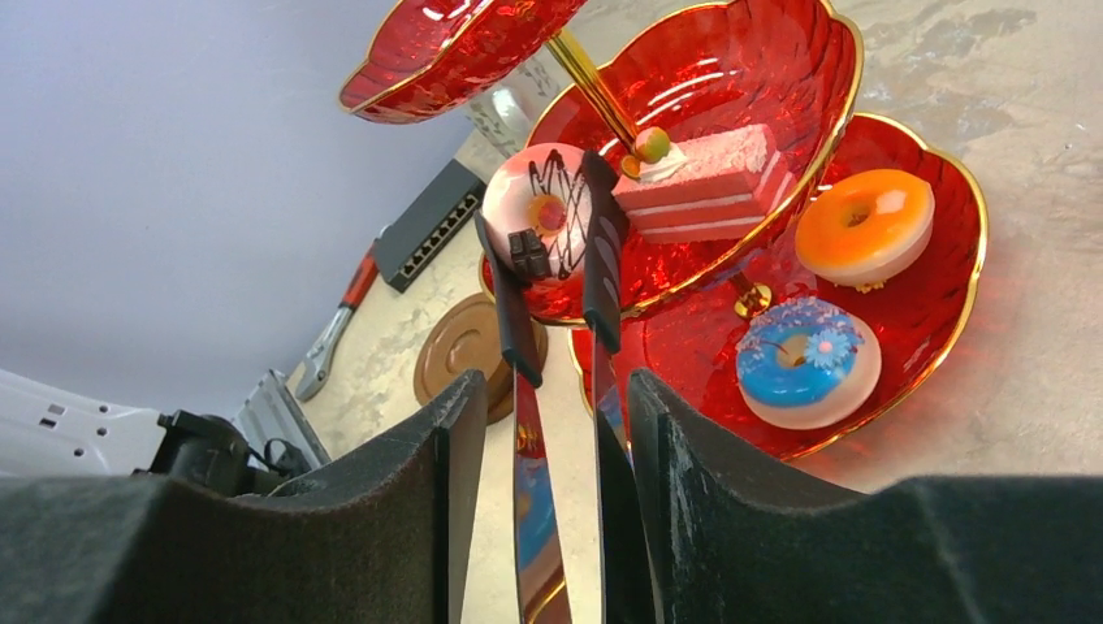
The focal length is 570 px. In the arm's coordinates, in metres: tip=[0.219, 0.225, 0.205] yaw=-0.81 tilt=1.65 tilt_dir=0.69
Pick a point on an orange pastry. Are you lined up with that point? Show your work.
Orange pastry: at (863, 228)
Spot straight below the gripper: (803, 584)
Offset right in the picture ≈ 0.091 m
Offset up in the picture ≈ 0.108 m
Picture right, in the arm's axes = (cos(yaw), sin(yaw)) = (cos(-0.81), sin(-0.81)) = (0.689, -0.724)
Picture up, in the arm's axes = (-sin(yaw), cos(yaw)) = (0.724, 0.689)
Move = offset right × picture right + offset up × picture up = 0.091 × (0.689, -0.724) + 0.108 × (0.724, 0.689) = (0.141, 0.009) m
Target = tip + move = (0.219, 0.225) + (0.141, 0.009) = (0.360, 0.234) m
Distance to move = √(0.141² + 0.009²) = 0.141 m
Lined up (within 0.02 m)? 0.141 ≥ 0.02, so no
